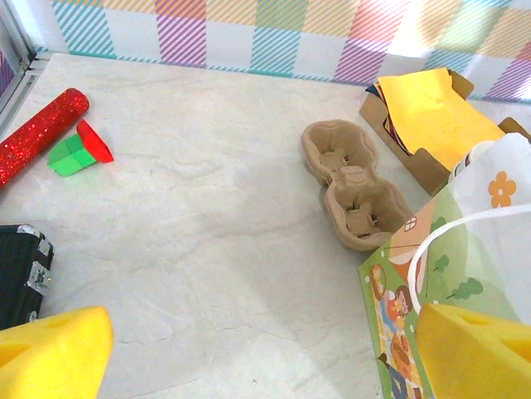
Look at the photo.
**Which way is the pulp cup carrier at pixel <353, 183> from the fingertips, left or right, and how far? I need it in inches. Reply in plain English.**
Roughly 5.0 in to the right for the pulp cup carrier at pixel <353, 183>.

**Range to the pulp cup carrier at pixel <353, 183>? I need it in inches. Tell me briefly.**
Depth: 17.6 in.

